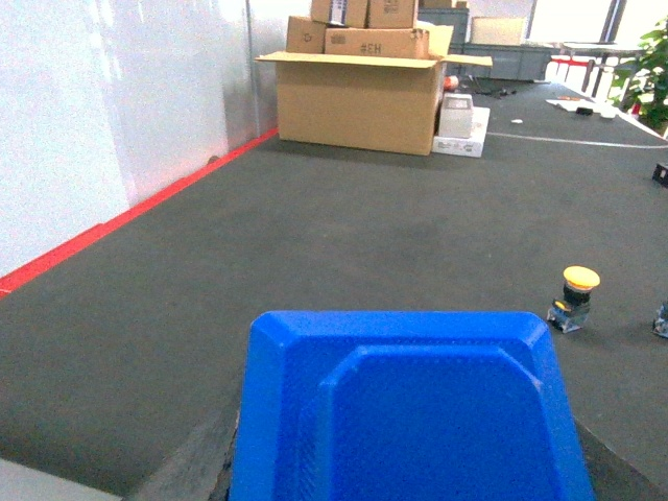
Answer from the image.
Prompt: Tell me whether the spot at (523, 323) is closer to the camera than the spot at (561, 341).
A) No
B) Yes
Response: B

Prompt: If I drew a straight line from the spot at (464, 267) to the spot at (3, 281), how long would it be?
A) 14.7 inches
B) 27.9 inches
C) 7.7 inches
Response: B

Prompt: From where this photo was taken, how far away is the spot at (615, 396)?
A) 36.7 inches
B) 17.7 inches
Response: B

Prompt: Can you measure the spot at (615, 396) to the spot at (561, 341)?
A) 1.6 inches
B) 3.4 inches
Response: B

Prompt: Tell me the distance from the viewpoint to the spot at (3, 281).
A) 114.5 inches
B) 53.4 inches
C) 245.2 inches
D) 24.9 inches
Response: D

Prompt: Which has the lower depth value, the spot at (464, 267) or the spot at (73, 374)?
A) the spot at (464, 267)
B) the spot at (73, 374)
Response: B

Prompt: what is distance of the spot at (604, 331) to the camera
A) 7.2 inches
B) 21.2 inches
C) 12.3 inches
D) 4.2 inches
Response: B

